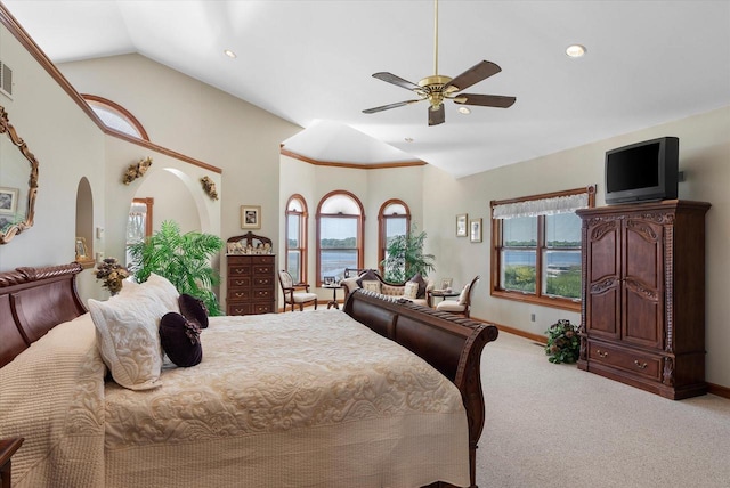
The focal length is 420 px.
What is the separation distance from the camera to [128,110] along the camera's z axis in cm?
679

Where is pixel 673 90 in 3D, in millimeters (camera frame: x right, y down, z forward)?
(2809, -1397, 3859)

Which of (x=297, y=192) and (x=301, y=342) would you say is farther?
(x=297, y=192)

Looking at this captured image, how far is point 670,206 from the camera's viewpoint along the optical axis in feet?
12.6

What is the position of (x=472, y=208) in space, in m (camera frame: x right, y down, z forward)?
(1.91, -0.64, 7.52)

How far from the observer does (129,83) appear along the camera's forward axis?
267 inches

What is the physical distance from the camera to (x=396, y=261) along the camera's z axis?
8.53 m

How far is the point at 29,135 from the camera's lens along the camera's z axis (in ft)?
8.11

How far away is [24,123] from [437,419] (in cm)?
278

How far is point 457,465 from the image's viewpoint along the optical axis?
2.06 meters

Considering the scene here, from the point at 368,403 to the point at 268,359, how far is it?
0.60 meters

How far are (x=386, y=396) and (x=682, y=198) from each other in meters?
3.98

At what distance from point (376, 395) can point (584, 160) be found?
15.4ft

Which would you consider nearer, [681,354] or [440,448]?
[440,448]

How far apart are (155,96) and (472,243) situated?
586 centimetres

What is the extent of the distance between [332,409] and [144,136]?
21.0ft

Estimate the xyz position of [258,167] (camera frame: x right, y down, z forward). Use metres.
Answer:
(-1.84, -1.33, 7.33)

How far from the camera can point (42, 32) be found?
216 inches

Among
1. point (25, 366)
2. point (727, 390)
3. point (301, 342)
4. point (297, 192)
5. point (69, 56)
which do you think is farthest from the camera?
point (297, 192)

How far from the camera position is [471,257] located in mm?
7598

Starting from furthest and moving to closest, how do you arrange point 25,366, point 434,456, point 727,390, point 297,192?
1. point 297,192
2. point 727,390
3. point 434,456
4. point 25,366

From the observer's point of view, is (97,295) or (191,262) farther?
(191,262)

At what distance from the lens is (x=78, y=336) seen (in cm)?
201
